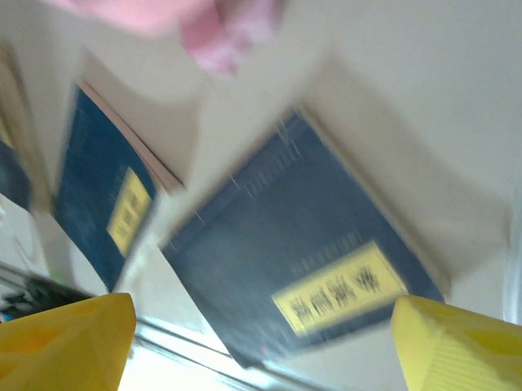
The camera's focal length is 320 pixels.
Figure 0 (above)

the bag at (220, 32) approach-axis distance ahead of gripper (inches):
4.9
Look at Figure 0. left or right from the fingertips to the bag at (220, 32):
left
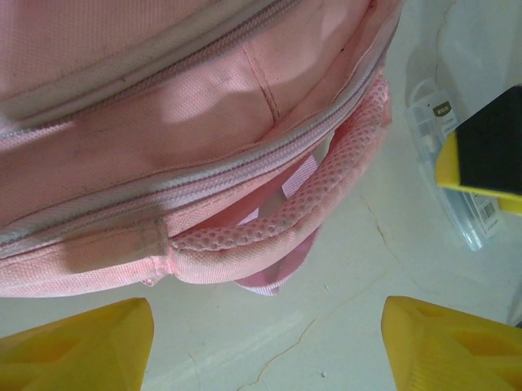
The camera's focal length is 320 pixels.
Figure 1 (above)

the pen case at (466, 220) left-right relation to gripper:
right
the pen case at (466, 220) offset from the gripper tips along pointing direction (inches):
6.2
